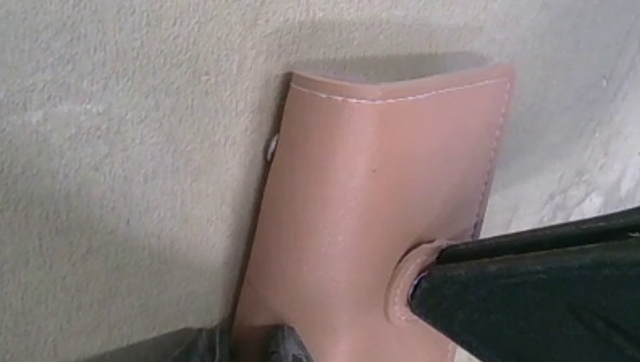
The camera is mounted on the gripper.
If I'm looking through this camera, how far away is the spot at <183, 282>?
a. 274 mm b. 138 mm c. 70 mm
b. 138 mm
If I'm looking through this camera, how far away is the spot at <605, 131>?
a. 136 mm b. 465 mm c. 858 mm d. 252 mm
d. 252 mm
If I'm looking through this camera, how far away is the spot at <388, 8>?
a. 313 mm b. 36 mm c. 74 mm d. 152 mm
d. 152 mm
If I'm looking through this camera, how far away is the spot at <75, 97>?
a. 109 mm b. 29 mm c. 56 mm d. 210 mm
a. 109 mm
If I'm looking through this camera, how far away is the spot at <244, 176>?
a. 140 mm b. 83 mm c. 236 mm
a. 140 mm
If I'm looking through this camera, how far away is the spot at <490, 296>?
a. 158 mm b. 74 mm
a. 158 mm
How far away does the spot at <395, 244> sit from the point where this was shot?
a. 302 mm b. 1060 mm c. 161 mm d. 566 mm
c. 161 mm
